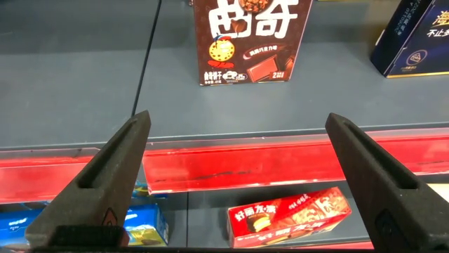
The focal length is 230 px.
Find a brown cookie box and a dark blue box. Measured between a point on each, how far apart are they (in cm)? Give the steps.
Brown cookie box: at (250, 39), depth ≈ 18.7 cm
Dark blue box: at (414, 35), depth ≈ 19.6 cm
Offset in the image plane ≈ 14.2 cm
Depth offset = 19.6 - 18.7 = 0.9 cm
Straight-line distance = √(offset in the image plane² + depth offset²) = √(14.2² + 0.9²) = 14.2 cm
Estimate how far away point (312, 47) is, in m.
0.262
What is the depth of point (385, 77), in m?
0.228
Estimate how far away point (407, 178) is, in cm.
8.0
